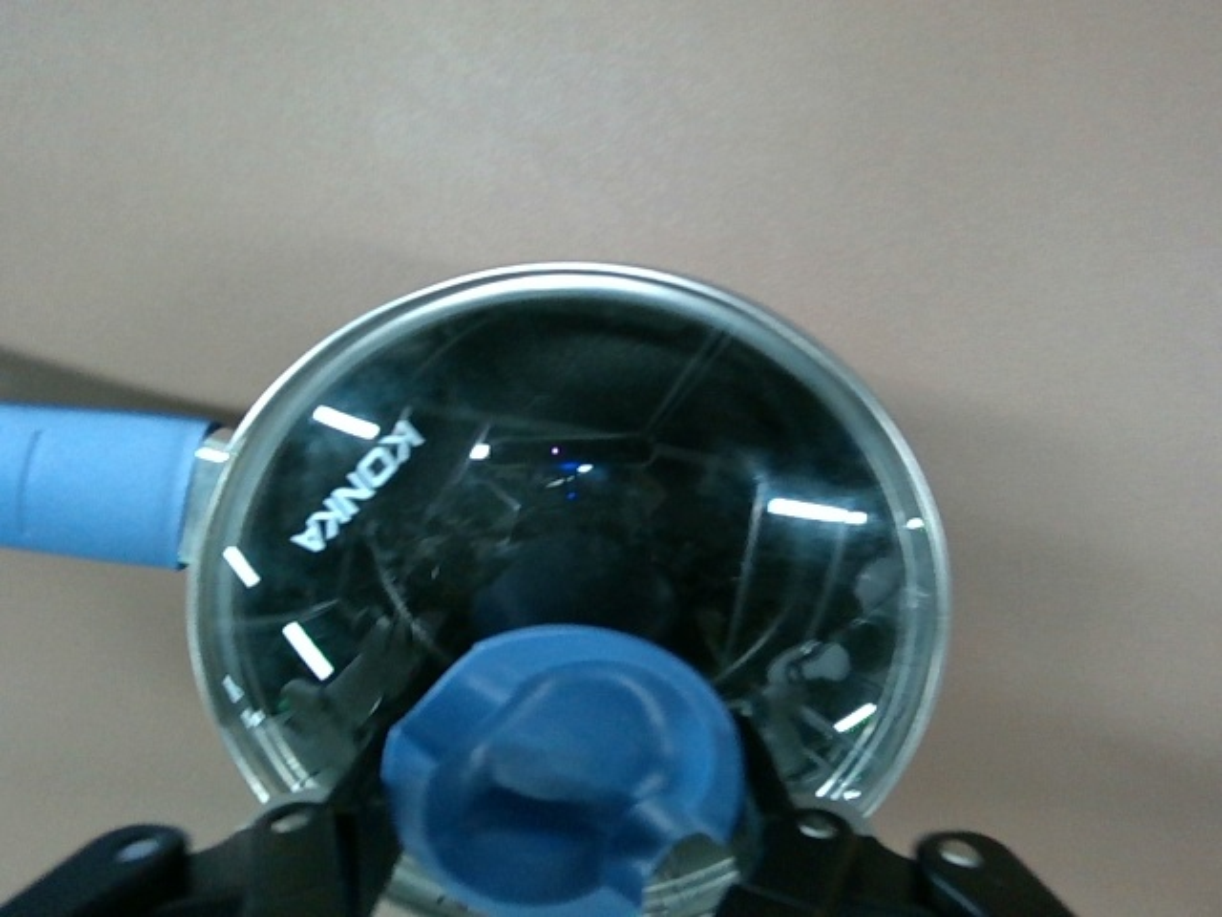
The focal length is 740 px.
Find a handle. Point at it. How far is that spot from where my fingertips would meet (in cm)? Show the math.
Where the fingertips would meet: at (570, 746), depth ~ 16.4 cm
Handle: at (96, 482), depth ~ 16.8 cm
Forward = object depth - fingertip depth = 16.8 - 16.4 = 0.4 cm
Right of the fingertips ~ -10.9 cm
Down from the fingertips ~ -5.9 cm
Distance = sqrt(forward**2 + right**2 + down**2) = sqrt(0.4**2 + (-10.9)**2 + (-5.9)**2) = 12.4 cm
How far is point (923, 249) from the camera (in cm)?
23.3
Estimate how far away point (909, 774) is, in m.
0.283
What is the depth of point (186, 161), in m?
0.222
